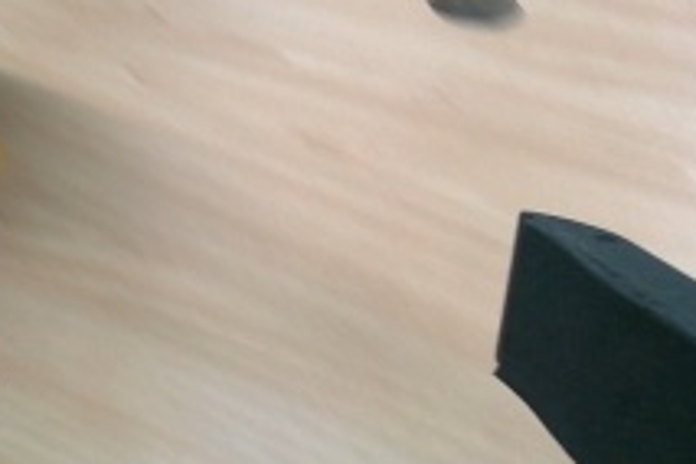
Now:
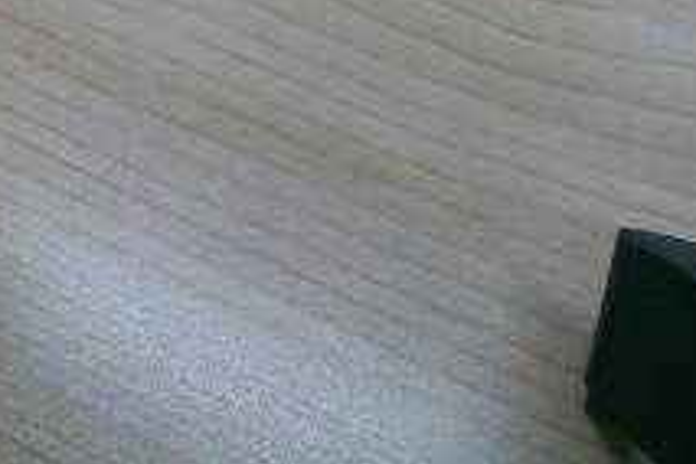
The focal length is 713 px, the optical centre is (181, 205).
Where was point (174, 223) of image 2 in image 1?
out of view
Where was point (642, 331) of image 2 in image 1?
on the gripper
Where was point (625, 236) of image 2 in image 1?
on the gripper
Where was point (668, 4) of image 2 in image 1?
out of view
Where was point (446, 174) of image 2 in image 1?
out of view
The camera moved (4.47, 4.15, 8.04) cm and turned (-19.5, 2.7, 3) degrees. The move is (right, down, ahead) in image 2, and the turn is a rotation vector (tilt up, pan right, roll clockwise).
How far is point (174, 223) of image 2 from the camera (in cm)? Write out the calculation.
In image 1: out of view, so can't triangulate
Estimated depth: about 11.0 cm
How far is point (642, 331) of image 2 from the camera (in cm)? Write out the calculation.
In image 1: it moves with the camera, so can't triangulate
Estimated depth: about 7.8 cm
